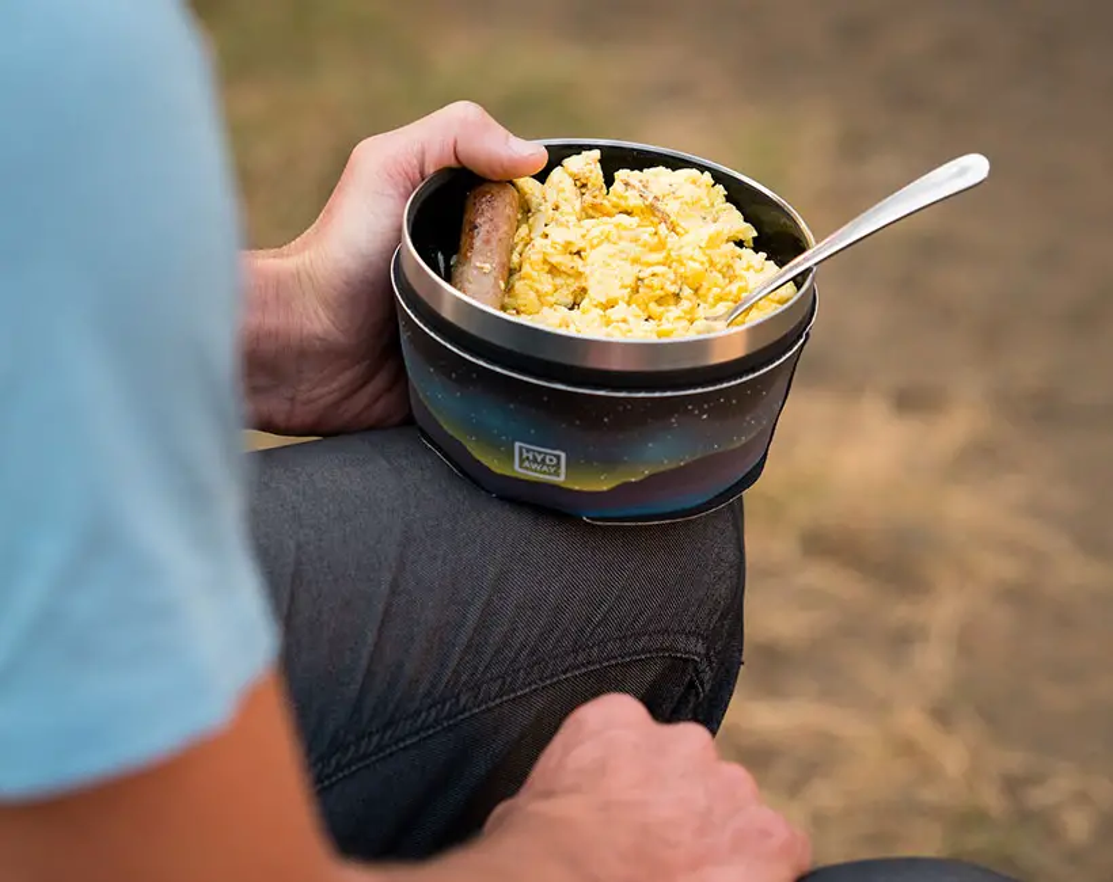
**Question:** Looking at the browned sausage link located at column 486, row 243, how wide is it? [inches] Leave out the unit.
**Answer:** 0.8

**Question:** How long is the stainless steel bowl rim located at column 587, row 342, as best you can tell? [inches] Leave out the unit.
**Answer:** 5.2

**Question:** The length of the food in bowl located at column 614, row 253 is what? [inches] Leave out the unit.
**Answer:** 4.6

